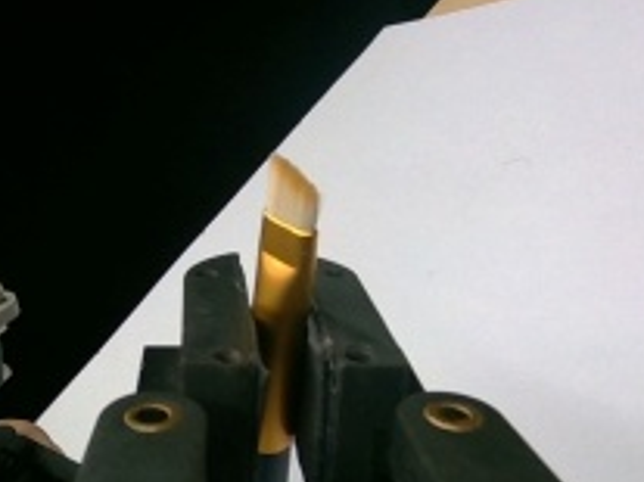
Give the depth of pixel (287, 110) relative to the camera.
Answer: about 1.446 meters
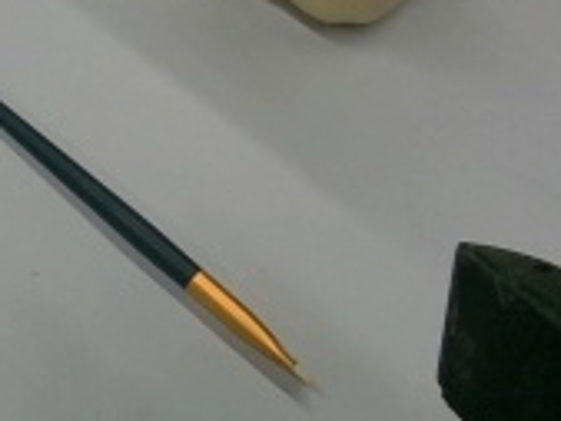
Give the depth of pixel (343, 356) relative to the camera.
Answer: about 0.203 meters
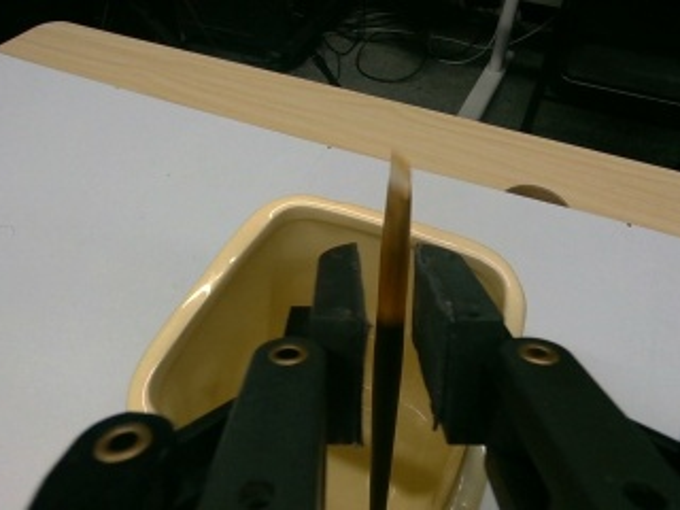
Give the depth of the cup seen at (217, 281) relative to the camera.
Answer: about 0.126 meters
